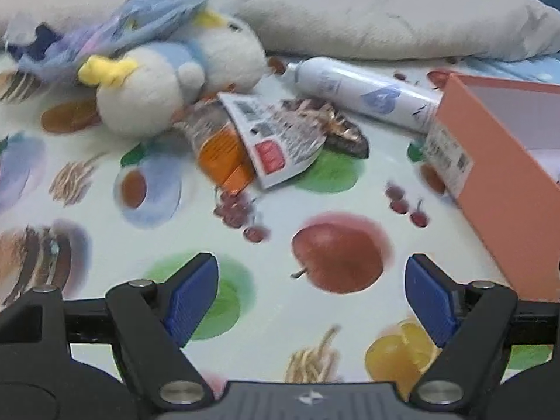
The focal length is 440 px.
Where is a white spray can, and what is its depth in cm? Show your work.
Pixel: (360, 95)
Endpoints: (352, 113), (367, 67)
Apparent size = sqrt((367 - 352)^2 + (113 - 67)^2) = 48 px
Actual size: about 6.4 cm
Depth = focal length * actual size / apparent size = 440 * 6.4 / 48 = 58.7 cm
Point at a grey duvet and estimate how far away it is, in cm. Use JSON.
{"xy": [372, 16], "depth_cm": 71.3}
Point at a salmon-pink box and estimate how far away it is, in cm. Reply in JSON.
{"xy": [507, 174], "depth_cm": 40.0}
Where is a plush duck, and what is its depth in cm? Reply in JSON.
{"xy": [173, 74], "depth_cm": 42.4}
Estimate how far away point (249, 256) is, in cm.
37.2
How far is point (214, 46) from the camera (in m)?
0.48
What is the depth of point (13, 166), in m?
0.38
